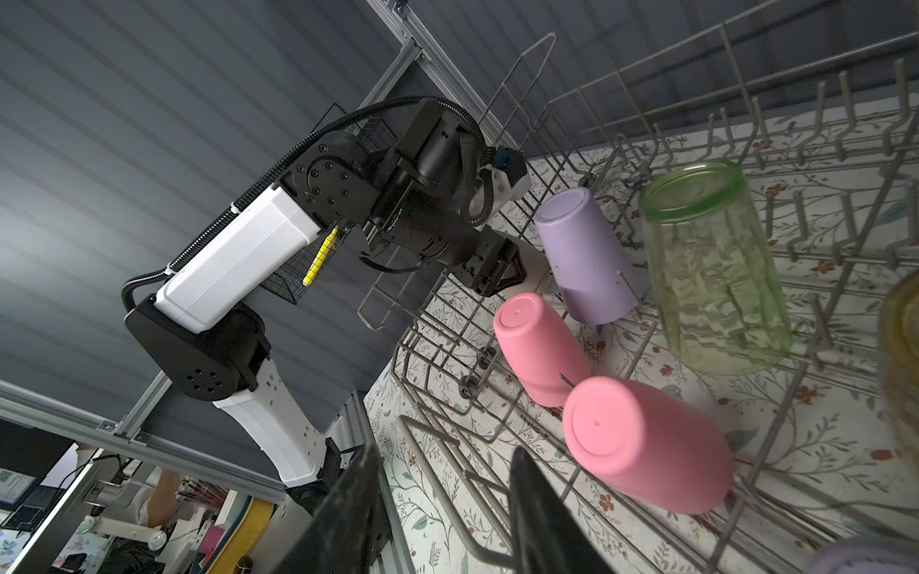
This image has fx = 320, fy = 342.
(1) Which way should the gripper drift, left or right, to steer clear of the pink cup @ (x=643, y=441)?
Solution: left
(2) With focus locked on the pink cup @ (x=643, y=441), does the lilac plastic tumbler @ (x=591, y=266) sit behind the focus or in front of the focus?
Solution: behind the focus
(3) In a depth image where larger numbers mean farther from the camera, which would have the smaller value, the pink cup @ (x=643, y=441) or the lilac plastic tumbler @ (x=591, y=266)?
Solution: the pink cup
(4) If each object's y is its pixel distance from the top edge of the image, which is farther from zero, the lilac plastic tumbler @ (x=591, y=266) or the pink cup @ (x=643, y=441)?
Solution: the pink cup
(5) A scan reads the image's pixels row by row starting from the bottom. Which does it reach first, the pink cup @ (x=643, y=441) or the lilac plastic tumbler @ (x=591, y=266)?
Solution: the pink cup
